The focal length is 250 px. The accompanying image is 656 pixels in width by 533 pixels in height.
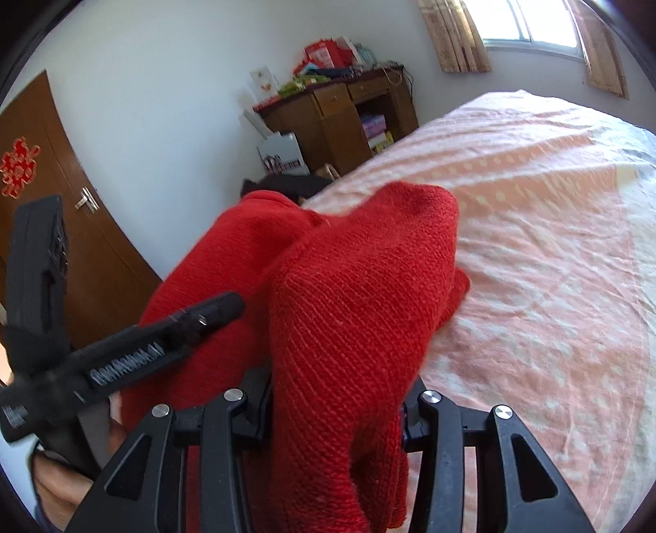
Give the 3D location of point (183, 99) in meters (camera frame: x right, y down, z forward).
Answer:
(-0.900, -1.114, 1.030)

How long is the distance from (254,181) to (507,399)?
70.06 inches

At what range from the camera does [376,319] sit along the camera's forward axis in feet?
0.26

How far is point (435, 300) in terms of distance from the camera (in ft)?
0.28

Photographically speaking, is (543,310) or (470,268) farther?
(470,268)

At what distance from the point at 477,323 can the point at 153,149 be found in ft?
5.43

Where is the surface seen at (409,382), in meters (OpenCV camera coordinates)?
(0.026, 0.032, 0.074)

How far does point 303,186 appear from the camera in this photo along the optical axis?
131.9 centimetres

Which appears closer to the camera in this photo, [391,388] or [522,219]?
[391,388]

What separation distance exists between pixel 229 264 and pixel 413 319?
0.425 feet

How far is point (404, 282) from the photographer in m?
0.08

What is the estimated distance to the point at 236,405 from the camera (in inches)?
2.85

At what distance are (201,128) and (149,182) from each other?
0.46 meters

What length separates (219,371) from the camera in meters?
0.12

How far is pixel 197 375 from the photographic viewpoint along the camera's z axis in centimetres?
11.6

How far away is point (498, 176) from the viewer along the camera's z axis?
0.17 m

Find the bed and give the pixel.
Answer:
(554, 230)

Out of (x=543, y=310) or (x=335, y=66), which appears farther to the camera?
(x=335, y=66)
